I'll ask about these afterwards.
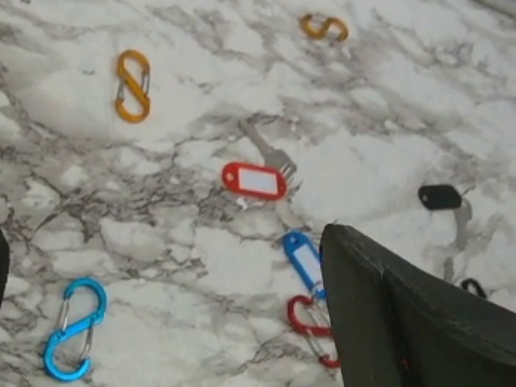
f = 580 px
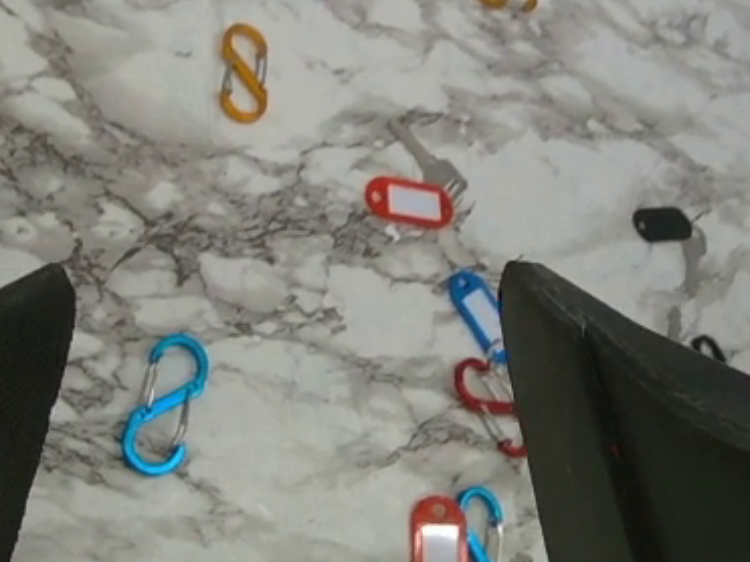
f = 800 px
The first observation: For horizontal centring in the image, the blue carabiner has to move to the right.
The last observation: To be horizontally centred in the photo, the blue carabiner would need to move right.
